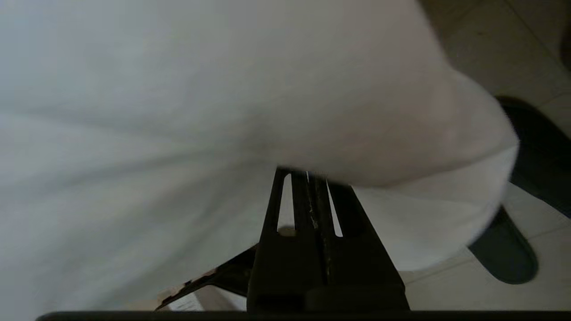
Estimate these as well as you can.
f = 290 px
camera to the surface at x=519, y=78 distance pls
I need it in mm. Answer in a sentence.
The camera is 535mm from the surface at x=519, y=78.
If you measured straight from the surface at x=519, y=78 to the surface at x=501, y=38 with a ruler, what would you get in mm? Tell me briefly.
Roughly 83mm.
please estimate depth for the surface at x=501, y=38
I need it in mm. Tell me briefly.
Maybe 528mm.
What distance is the surface at x=534, y=74 from the camera at in mm? Tell me briefly.
Roughly 526mm.
